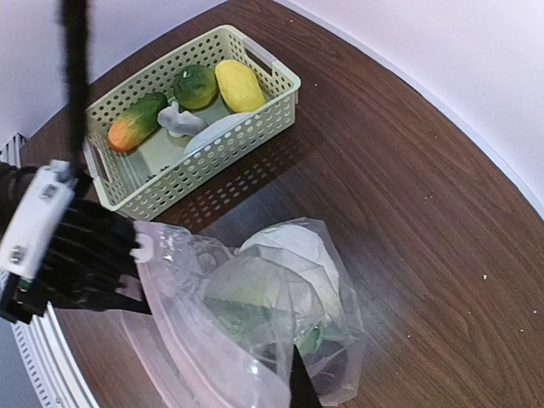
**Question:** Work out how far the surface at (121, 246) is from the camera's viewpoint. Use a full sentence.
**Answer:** From where the picture was taken, the surface at (121, 246) is about 0.085 metres away.

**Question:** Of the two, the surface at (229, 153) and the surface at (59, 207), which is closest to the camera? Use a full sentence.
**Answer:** In this photo, of the surface at (229, 153) and the surface at (59, 207), the one closer to the camera is the surface at (59, 207).

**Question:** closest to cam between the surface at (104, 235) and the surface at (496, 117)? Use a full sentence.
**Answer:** Of the surface at (104, 235) and the surface at (496, 117), the one in front from the camera's view is the surface at (104, 235).

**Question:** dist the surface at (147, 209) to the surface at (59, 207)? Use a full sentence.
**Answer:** The real-world distance between the surface at (147, 209) and the surface at (59, 207) is approximately 0.287 metres.

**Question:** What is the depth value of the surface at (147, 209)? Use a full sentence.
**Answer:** The surface at (147, 209) lies at roughly 0.351 metres from the camera.

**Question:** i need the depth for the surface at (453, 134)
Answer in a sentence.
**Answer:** The camera's distance to the surface at (453, 134) comes out to 0.393 metres.

